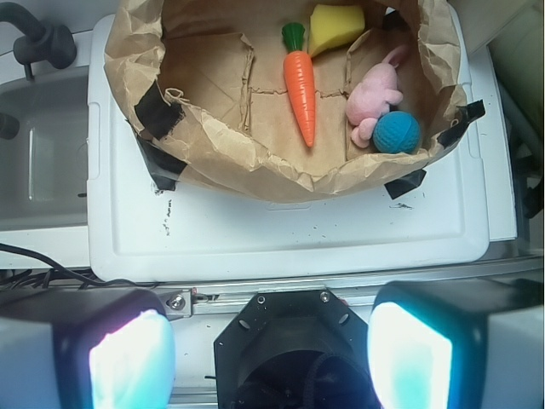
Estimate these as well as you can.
Euclidean distance the carrot at pixel (300, 83) to the sponge at pixel (334, 25): 6.6 cm
depth to the white lid at pixel (298, 231): 27.7 cm
the sponge at pixel (334, 25) depth estimate: 26.2 cm
point (57, 233) camera range: 28.4 cm
the sink at pixel (43, 163) depth (from camera): 29.1 cm
